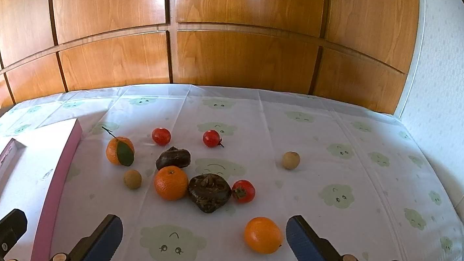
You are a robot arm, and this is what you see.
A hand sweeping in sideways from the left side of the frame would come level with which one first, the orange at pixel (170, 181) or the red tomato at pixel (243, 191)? The orange.
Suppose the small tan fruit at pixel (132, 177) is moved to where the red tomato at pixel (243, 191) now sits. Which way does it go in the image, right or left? Right.
